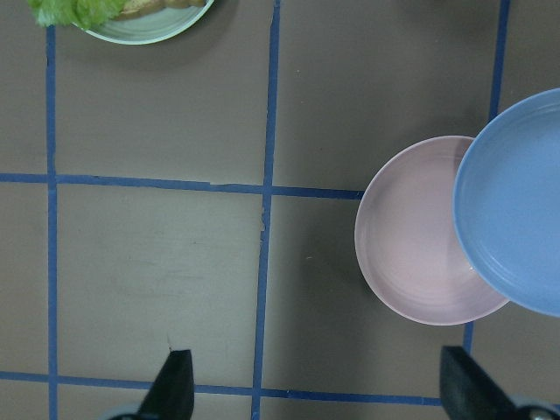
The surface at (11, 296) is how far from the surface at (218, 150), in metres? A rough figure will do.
around 0.30 metres
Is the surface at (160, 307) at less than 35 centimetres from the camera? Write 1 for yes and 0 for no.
0
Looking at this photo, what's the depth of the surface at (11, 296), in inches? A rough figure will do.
around 18 inches
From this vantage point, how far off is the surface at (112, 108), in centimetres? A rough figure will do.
around 45 centimetres
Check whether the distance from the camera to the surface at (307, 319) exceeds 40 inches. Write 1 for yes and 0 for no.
0
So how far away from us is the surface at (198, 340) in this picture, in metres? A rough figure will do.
around 0.47 metres
